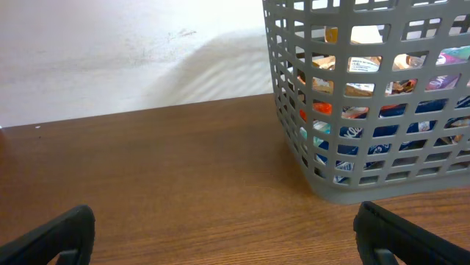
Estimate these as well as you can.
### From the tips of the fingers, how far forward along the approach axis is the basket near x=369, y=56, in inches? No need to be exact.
5

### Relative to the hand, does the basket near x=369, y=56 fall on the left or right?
right

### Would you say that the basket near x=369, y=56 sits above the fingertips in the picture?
yes

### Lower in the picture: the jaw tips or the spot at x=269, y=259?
the spot at x=269, y=259

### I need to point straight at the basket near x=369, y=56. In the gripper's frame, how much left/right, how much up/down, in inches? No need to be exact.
right 4 and up 2

